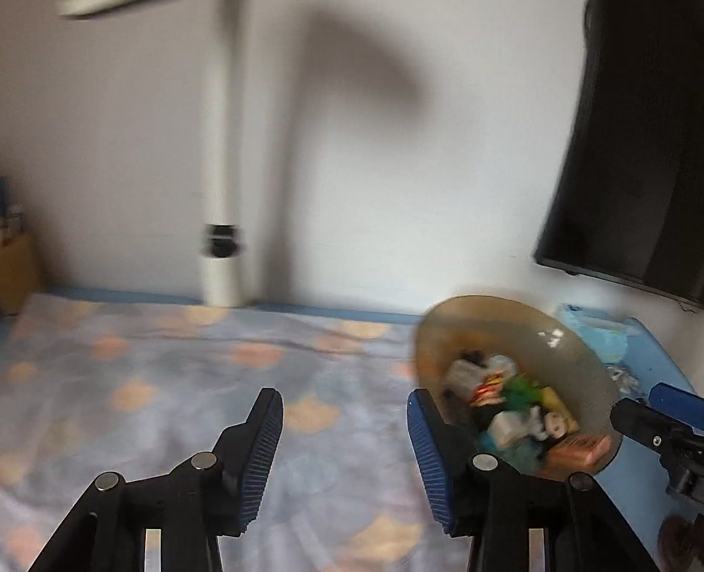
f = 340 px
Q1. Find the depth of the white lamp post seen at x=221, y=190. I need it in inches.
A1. About 11.5 inches.

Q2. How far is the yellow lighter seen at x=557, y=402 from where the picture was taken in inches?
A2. About 12.8 inches.

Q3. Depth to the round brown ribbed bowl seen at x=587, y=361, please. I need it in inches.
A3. About 13.4 inches.

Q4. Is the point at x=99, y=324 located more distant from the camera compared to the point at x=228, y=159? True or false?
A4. True.

